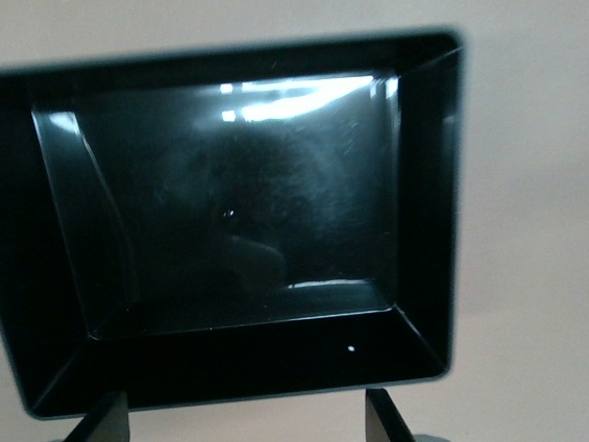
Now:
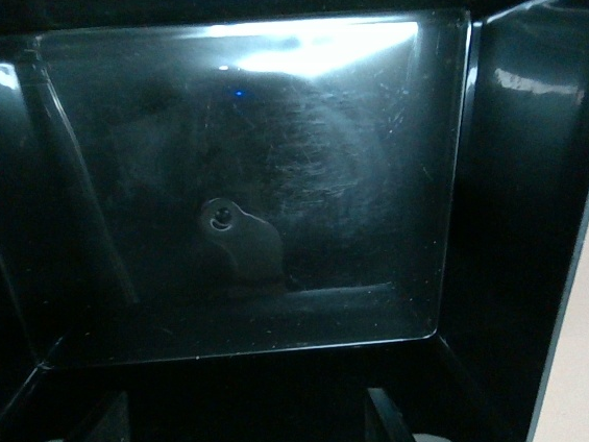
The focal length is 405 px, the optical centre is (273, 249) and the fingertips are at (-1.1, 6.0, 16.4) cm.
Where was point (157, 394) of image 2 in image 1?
[181, 352]
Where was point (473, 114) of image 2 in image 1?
[402, 137]
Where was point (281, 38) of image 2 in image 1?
[266, 92]
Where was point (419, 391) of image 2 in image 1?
[380, 343]
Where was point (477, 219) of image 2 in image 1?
[411, 210]
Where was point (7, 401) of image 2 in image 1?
[67, 360]
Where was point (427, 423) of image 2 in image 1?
[386, 362]
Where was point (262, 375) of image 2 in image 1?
[260, 338]
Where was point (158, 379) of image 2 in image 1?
[181, 343]
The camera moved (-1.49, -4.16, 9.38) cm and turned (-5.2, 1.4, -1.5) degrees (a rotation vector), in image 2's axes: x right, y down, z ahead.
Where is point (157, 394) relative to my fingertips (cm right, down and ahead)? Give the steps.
Same point in image 1: (181, 352)
Lens distortion: small
Corrected for the turn = (181, 352) rotated by (5.2, -1.4, 1.5) degrees = (170, 312)
Shift in y = 312 - 394 = -82 px
Pixels from centre = 312 - 249 = 63 px
Depth = (focal length * move down - pixels from centre * move ahead) / shift = (405 * (-4.16) - 63 * 9.38) / (-82) = (-1684.8 - 590.94) / (-82) = -2275.74 / (-82) = 27.8 cm
Right of the camera = (x - centre x) * depth / focal length = (157 - 273) * 27.8 / 405 = -8.0 cm
Down from the camera = (y - centre y) * depth / focal length = (394 - 249) * 27.8 / 405 = 10.0 cm
Offset = (right, down, depth) - fingertips = (-8.0, 10.0, 27.8) - (-1.1, 6.0, 16.4) = (-6.9, 4.0, 11.4) cm
Between the fingers? no
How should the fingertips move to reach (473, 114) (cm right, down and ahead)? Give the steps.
Same point in image 1: (402, 137)
Lens distortion: small
Corrected for the turn = (402, 137) rotated by (5.2, -1.4, 1.5) degrees = (398, 101)
Shift in x = 398 - 473 = -75 px
Pixels from centre = 398 - 273 = 125 px
Depth = (focal length * move right - pixels from centre * move ahead) / shift = (405 * (-1.49) - 125 * 9.38) / (-75) = (-603.45 - 1172.5) / (-75) = -1775.95 / (-75) = 23.7 cm
Right of the camera ~ 11.8 cm
Down from the camera ~ -8.0 cm
Offset = (right, down, depth) - fingertips = (11.8, -8.0, 23.7) - (-1.1, 6.0, 16.4) = (12.9, -14.0, 7.3) cm
Between the fingers? no
